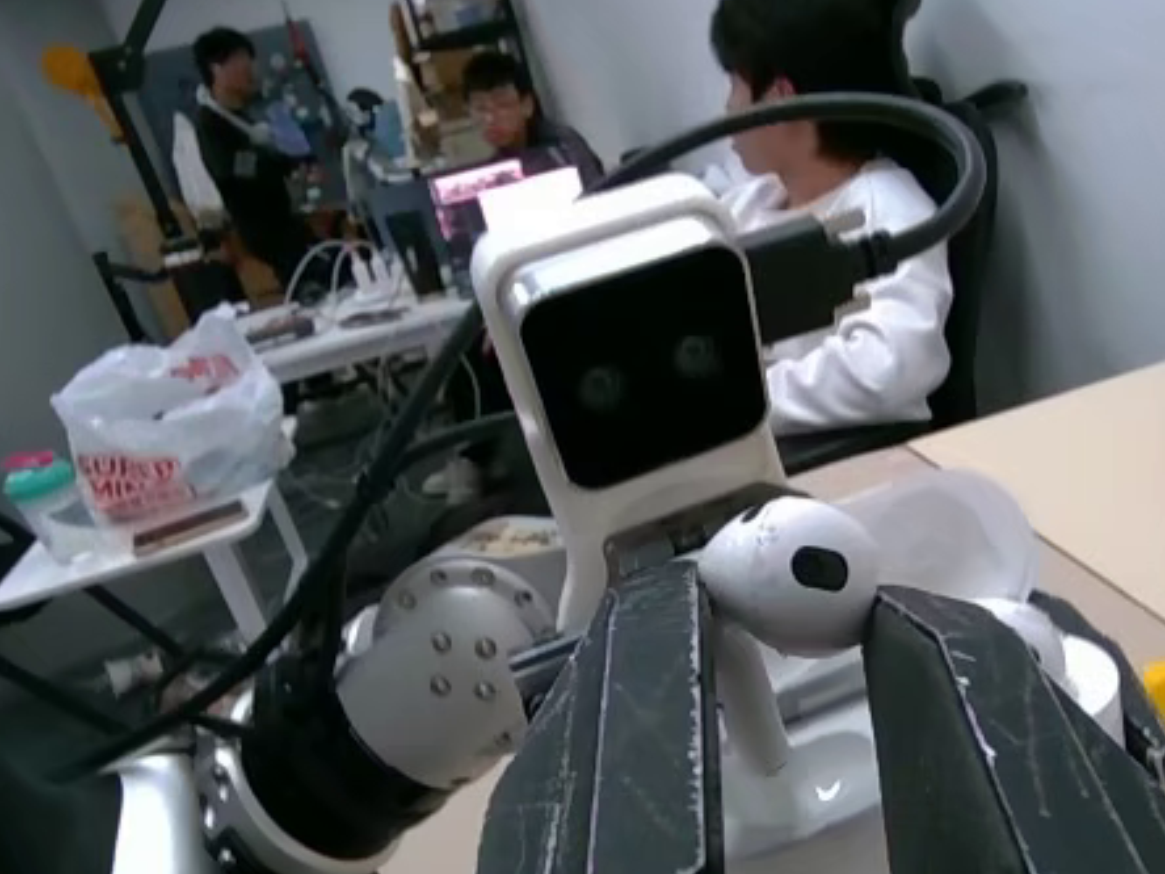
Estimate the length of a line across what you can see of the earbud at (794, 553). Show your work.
Real size: about 1.5 cm
Opposite edges: (766, 641), (812, 501)
Apparent size = sqrt((812 - 766)^2 + (641 - 501)^2) = 147 px
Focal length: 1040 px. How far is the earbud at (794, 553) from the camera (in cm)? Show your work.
Distance = focal length * real size / apparent size = 1040 * 1.5 / 147 = 10.6 cm
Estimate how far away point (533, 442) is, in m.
0.183
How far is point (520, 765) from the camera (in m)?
0.068
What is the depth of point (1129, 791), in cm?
6.6
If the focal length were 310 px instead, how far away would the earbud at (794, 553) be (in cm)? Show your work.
Distance = focal length * real size / apparent size = 310 * 1.5 / 147 = 3.2 cm
